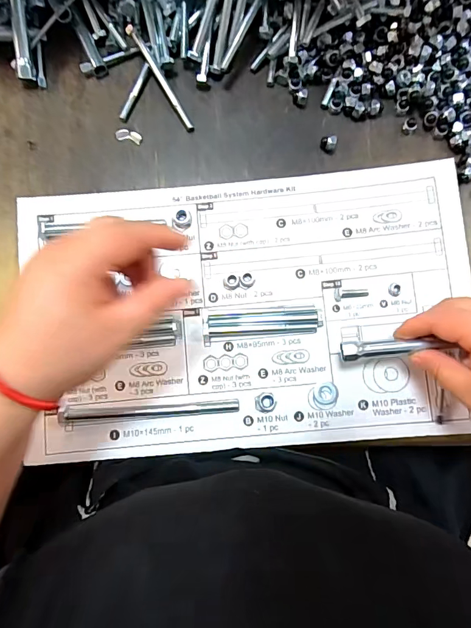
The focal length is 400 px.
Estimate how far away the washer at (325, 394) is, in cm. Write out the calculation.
Endpoints: (326, 382), (326, 407)
Physical size ≈ 2.1 cm
Size in pixels = 407 - 382 = 25 px
Depth = focal length * physical size / size in pixels = 400 * 2.1 / 25 = 33.6 cm
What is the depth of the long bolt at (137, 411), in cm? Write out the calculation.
Endpoints: (57, 414), (239, 407)
Physical size ≈ 15.6 cm
Size in pixels = sqrt((239 - 57)^2 + (414 - 407)^2) = 182 px
Depth = focal length * physical size / size in pixels = 400 * 15.6 / 182 = 34.3 cm
